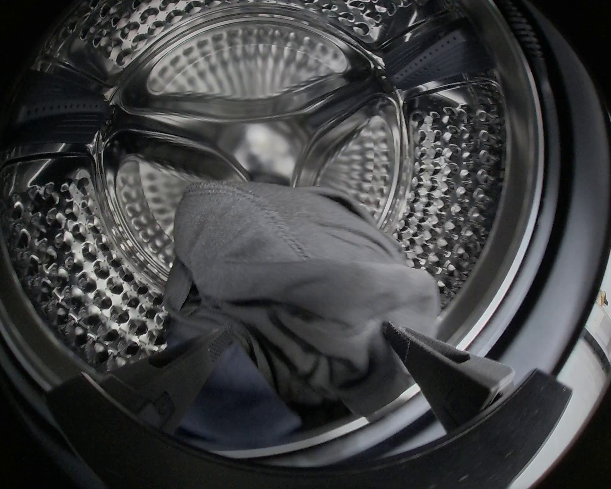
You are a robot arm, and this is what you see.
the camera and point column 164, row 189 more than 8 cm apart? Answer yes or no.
yes
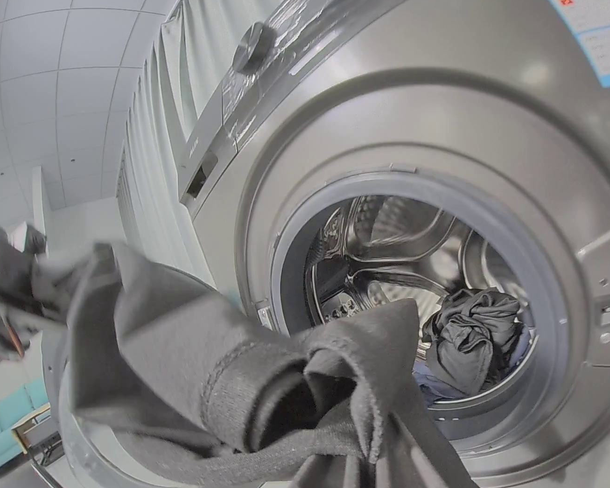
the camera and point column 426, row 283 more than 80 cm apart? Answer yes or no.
no
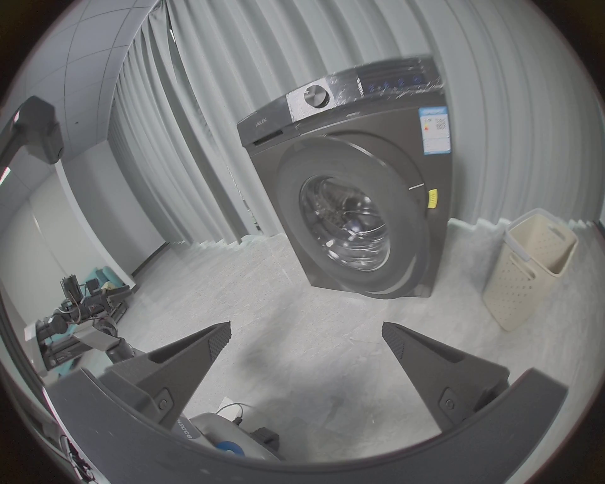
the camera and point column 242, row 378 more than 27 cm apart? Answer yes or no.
yes
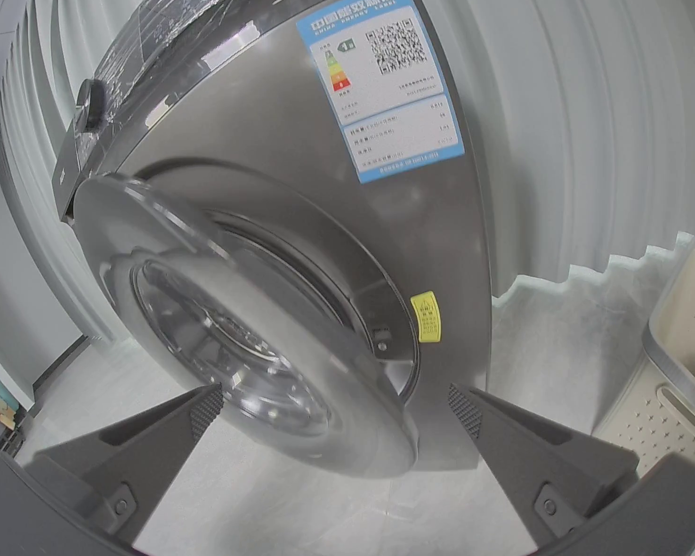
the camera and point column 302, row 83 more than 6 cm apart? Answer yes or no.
yes
